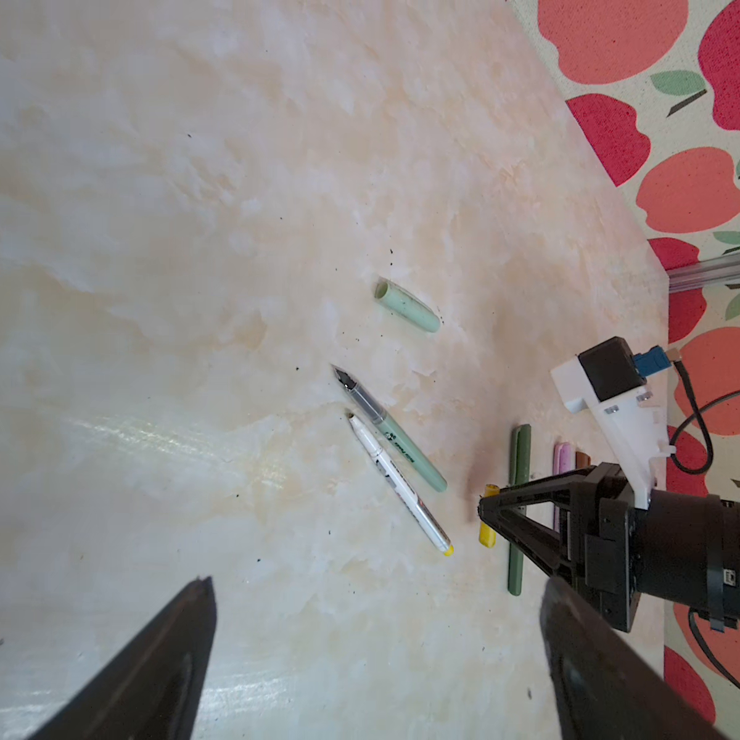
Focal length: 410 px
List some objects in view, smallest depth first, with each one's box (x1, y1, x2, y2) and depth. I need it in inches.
1. light green pen: [334, 366, 447, 492], 10.4 in
2. light green pen cap: [374, 279, 440, 333], 11.1 in
3. white marker: [348, 414, 454, 556], 11.3 in

